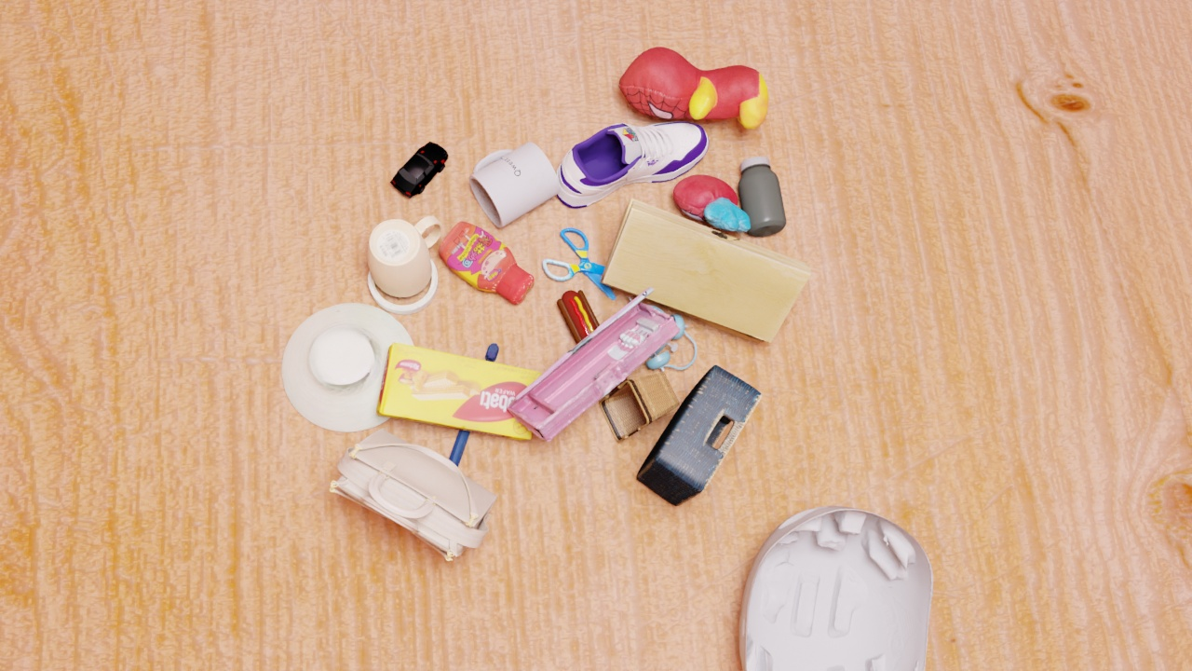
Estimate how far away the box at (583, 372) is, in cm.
108.7
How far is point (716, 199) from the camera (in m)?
1.189
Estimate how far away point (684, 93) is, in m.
1.186
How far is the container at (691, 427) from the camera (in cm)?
108.1
